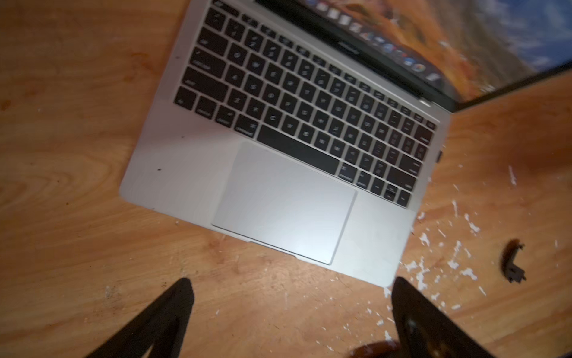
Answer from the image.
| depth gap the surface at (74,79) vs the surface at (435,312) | 4.1 inches |
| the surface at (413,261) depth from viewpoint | 10.3 inches |
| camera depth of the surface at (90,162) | 7.4 inches |
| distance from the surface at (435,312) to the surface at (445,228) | 9.8 inches |
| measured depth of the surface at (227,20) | 7.5 inches |
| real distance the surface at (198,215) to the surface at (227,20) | 7.0 inches |
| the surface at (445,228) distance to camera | 10.5 inches |
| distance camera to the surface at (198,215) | 7.9 inches |
